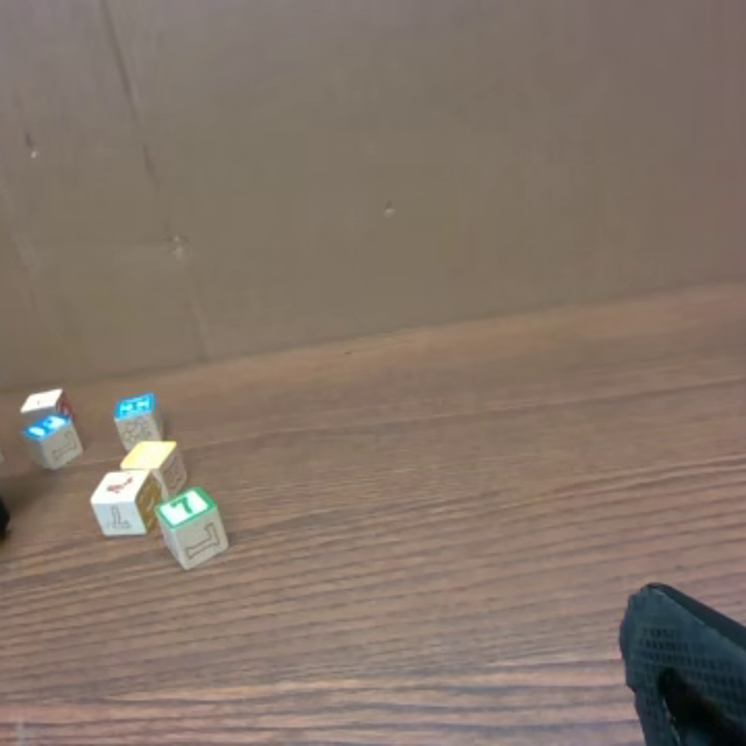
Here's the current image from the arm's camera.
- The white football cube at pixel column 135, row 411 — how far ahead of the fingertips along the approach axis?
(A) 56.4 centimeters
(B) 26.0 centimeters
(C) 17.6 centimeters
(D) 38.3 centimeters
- (D)
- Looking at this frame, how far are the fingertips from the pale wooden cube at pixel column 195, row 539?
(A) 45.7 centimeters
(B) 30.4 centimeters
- (B)
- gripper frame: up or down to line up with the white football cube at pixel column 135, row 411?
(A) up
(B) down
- (B)
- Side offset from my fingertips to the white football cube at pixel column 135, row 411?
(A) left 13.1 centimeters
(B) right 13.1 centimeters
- (A)
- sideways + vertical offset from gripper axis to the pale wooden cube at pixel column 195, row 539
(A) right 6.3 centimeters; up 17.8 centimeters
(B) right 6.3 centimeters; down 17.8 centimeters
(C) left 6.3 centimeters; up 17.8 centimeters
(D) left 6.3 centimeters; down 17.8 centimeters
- (D)
